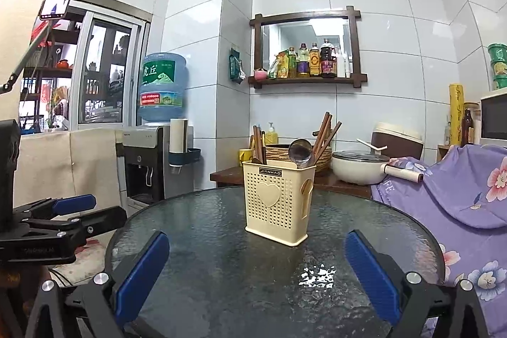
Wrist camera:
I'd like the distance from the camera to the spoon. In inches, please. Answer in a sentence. Relative to the camera, the spoon sits at a depth of 16.3 inches.
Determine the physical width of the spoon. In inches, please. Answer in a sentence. To grasp the spoon, the gripper must open about 2.0 inches.
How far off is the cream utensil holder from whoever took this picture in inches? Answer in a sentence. The camera is separated from the cream utensil holder by 16.4 inches.
